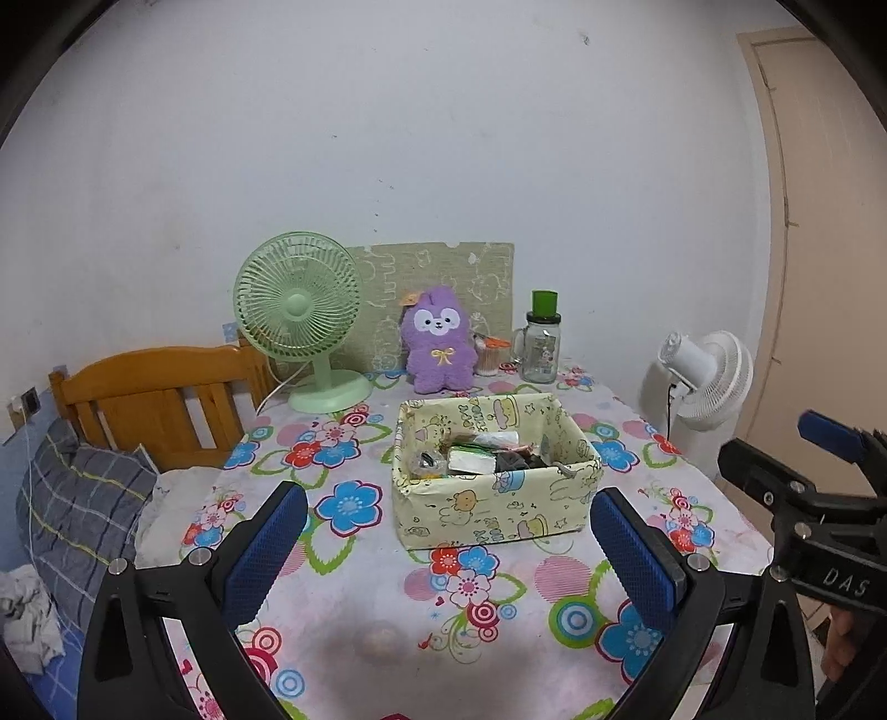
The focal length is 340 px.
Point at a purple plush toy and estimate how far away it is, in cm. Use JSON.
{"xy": [442, 339], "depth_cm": 65.1}
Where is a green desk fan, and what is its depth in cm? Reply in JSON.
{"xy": [301, 328], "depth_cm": 49.4}
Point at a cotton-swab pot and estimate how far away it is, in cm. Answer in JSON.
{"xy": [491, 356], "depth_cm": 71.9}
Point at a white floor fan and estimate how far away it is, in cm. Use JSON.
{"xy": [704, 377], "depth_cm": 70.3}
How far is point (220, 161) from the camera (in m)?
0.509
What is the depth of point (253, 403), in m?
0.715
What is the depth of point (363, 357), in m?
0.762
